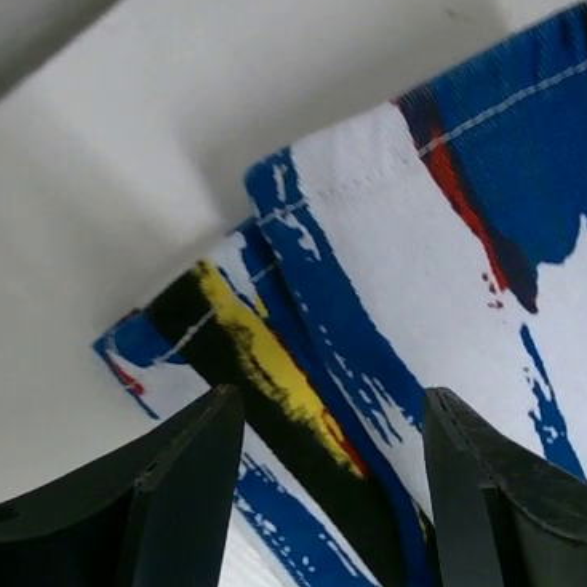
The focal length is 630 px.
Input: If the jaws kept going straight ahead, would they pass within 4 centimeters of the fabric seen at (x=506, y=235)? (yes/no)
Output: no
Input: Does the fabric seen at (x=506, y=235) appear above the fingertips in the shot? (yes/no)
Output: Yes.
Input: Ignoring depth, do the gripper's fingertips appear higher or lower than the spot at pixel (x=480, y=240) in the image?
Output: The gripper's fingertips are lower in the image.
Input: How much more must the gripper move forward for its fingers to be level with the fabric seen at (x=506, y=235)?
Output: 6.7 centimeters ahead.
